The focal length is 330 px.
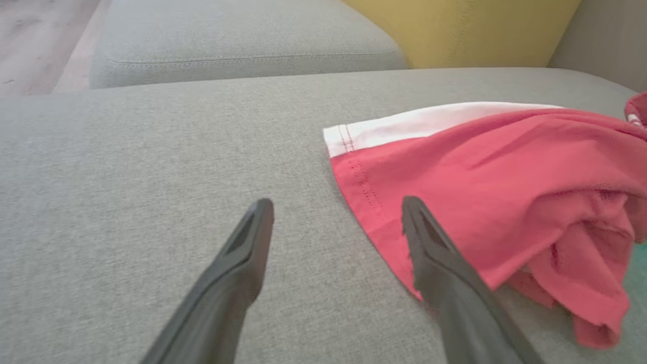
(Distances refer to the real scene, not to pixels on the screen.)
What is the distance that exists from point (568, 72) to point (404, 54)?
0.31 meters

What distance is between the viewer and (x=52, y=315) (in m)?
0.15

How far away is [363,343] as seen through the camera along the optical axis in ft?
0.50

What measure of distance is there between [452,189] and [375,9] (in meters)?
0.74

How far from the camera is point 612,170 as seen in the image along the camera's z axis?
0.16 meters

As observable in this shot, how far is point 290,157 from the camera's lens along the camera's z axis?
0.797 feet

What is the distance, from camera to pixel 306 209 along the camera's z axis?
0.675 feet

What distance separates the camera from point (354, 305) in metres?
0.16

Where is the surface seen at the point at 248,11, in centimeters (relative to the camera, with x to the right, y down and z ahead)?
(-13.6, -31.1, 59.0)

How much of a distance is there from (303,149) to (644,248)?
9.98 inches

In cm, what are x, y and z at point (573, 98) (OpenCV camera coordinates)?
(32.2, -10.7, 39.9)

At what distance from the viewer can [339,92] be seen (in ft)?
1.14

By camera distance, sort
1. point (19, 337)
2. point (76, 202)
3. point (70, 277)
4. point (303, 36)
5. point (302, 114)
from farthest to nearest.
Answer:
point (303, 36)
point (302, 114)
point (76, 202)
point (70, 277)
point (19, 337)

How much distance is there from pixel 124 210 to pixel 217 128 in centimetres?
10.0

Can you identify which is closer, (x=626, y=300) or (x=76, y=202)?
(x=626, y=300)

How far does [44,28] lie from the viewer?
1426 mm

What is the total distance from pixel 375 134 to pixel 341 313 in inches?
4.70

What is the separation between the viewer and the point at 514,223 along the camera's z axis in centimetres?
15.6

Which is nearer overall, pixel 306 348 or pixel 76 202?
pixel 306 348

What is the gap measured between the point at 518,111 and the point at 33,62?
1553mm

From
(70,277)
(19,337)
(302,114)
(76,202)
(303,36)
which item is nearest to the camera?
(19,337)

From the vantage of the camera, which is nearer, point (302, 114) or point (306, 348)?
point (306, 348)

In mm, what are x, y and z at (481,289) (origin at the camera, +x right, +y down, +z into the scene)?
(34, 23, 69)
